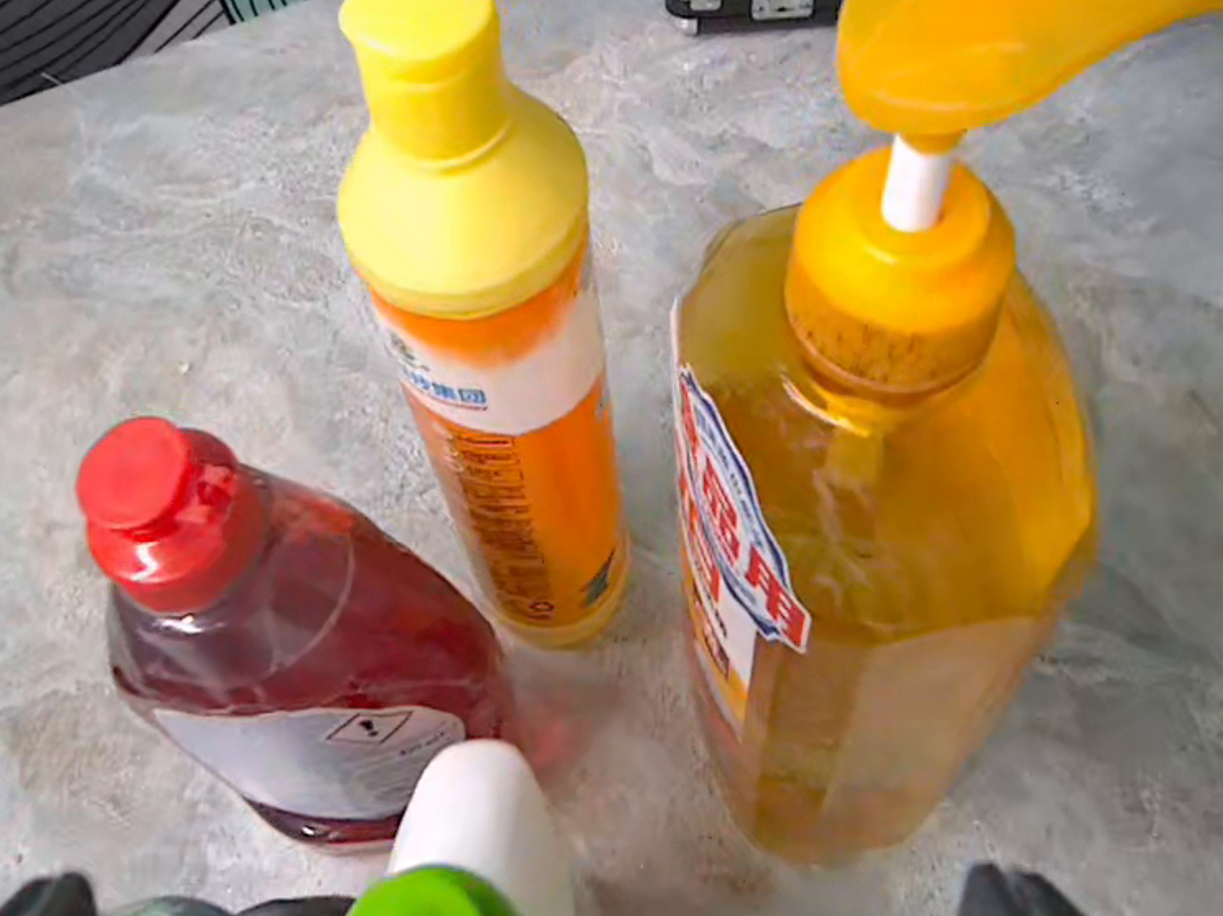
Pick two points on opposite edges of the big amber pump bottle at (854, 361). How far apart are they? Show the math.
True size ~ 7.4 cm
Endpoints: (674, 316), (1081, 419)
Size in the image = sqrt((1081 - 674)**2 + (419 - 316)**2) = 420 px
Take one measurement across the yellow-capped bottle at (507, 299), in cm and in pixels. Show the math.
True size ~ 4.7 cm
Endpoints: (377, 313), (593, 290)
Size in the image = sqrt((593 - 377)**2 + (313 - 290)**2) = 217 px
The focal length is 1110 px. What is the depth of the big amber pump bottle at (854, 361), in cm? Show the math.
Distance = focal length * true size / size in the image = 1110 * 7.4 / 420 = 19.6 cm
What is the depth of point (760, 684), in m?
0.230
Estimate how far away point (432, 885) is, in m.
0.161
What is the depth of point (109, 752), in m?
0.383
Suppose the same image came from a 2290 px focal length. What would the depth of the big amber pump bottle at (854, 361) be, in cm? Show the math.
Distance = focal length * true size / size in the image = 2290 * 7.4 / 420 = 40.3 cm
